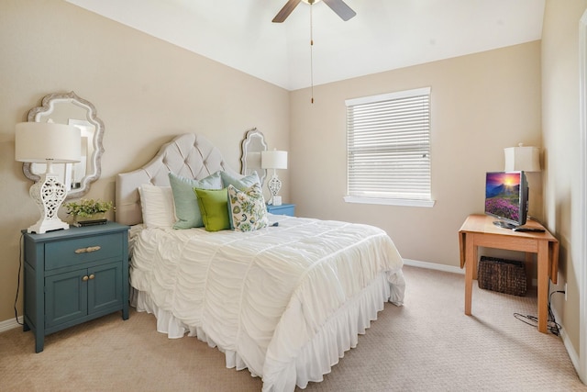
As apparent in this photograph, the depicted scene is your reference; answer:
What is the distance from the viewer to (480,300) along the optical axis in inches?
114

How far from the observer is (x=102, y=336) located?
7.26 ft

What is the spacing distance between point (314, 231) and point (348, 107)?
2516 mm

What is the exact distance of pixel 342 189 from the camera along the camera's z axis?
14.9 feet

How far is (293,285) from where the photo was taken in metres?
1.65

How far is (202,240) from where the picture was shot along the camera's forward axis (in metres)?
2.24

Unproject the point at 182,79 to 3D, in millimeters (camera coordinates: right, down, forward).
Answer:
(-1278, -1336, 3412)

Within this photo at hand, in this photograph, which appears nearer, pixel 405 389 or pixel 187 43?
pixel 405 389

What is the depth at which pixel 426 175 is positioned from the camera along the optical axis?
3871 millimetres

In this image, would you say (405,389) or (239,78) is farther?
(239,78)

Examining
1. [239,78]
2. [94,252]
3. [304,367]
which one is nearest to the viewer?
[304,367]

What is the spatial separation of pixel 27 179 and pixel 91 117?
71 centimetres

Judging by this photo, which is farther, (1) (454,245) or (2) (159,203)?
(1) (454,245)

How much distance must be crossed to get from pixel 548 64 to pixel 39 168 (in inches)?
180

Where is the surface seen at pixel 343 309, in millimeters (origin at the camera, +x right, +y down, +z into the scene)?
(341, 776, 2029)

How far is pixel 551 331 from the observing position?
2287 millimetres

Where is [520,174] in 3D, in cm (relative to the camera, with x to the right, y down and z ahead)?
(200, -19, 262)

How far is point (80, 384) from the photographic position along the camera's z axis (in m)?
1.71

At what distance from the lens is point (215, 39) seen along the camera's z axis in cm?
354

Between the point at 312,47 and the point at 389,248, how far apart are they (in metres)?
2.99

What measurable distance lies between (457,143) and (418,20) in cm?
148

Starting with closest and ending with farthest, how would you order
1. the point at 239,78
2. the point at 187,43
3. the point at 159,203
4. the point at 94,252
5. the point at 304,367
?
the point at 304,367, the point at 94,252, the point at 159,203, the point at 187,43, the point at 239,78

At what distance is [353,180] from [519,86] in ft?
7.22
